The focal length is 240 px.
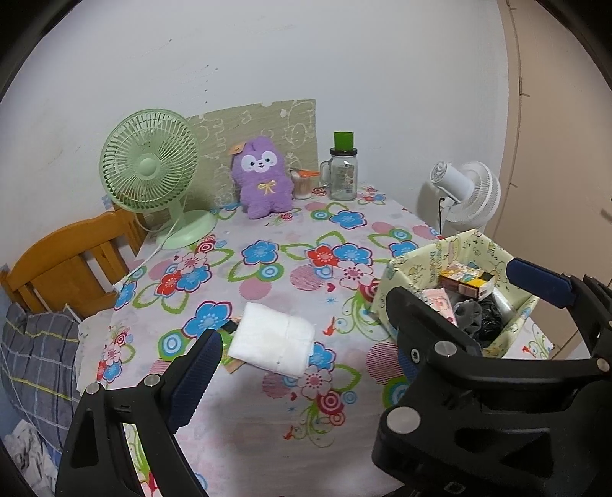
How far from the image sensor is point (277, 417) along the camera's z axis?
21.8 centimetres

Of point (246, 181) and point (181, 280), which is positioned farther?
point (246, 181)

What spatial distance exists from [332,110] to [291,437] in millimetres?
763

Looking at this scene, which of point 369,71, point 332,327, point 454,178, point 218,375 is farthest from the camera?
point 454,178

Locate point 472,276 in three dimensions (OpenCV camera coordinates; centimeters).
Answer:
(22.3, 1.3, 26.4)

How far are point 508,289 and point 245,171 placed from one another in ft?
1.97

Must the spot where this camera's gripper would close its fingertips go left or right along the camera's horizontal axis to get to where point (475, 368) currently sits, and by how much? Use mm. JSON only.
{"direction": "right", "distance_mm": 44}

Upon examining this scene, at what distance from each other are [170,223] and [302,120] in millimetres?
470

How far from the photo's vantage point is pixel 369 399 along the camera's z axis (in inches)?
8.95

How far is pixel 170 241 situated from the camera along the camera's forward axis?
0.49m

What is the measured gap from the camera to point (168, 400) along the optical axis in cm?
6.3

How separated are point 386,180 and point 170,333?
810 millimetres

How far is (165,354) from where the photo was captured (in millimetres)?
278

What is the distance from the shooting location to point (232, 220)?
580 millimetres

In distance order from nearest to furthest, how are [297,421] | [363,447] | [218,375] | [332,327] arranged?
[363,447] → [297,421] → [218,375] → [332,327]

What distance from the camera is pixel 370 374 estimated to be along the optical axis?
0.826 ft

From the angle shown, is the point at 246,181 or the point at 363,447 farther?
the point at 246,181

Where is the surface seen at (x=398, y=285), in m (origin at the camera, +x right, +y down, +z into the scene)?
(0.097, 0.019, 0.242)

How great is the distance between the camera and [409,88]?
23.11 inches

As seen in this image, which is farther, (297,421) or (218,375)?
(218,375)

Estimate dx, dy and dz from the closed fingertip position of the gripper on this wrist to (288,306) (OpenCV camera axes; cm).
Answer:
(-3.0, 2.4, 21.4)

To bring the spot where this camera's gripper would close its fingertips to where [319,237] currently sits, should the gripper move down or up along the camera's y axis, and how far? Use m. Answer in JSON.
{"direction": "up", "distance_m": 0.095}

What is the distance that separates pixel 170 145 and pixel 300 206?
36.6 cm

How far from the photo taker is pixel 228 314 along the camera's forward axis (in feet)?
1.11

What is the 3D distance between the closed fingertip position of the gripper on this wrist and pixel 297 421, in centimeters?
15.5

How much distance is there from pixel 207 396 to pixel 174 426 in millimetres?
213

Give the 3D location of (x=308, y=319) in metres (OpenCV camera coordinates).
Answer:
(0.000, 0.072, 0.324)
